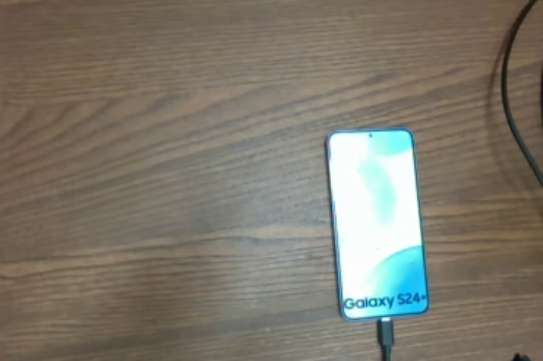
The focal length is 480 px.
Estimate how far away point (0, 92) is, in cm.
38.0
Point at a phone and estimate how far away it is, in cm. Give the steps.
Pixel: (372, 158)
Edge pixels: (369, 131), (386, 316)
Size in pixels = √((386 - 369)² + (316 - 131)²) = 186 px
Actual size ≈ 15.6 cm
Depth = focal length × actual size / size in pixels = 480 × 15.6 / 186 = 40.3 cm
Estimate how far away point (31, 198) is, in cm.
37.6
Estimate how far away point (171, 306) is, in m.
0.38
